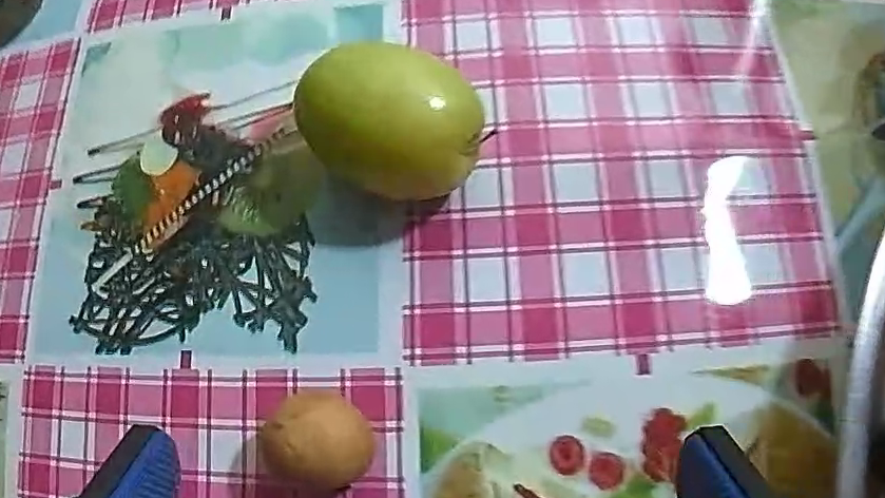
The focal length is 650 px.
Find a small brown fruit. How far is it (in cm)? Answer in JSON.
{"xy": [318, 440], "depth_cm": 13.6}
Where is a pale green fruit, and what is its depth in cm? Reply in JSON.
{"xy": [393, 120], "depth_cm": 14.8}
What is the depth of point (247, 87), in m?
0.195
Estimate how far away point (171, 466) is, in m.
0.109
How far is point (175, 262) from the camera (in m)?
0.178
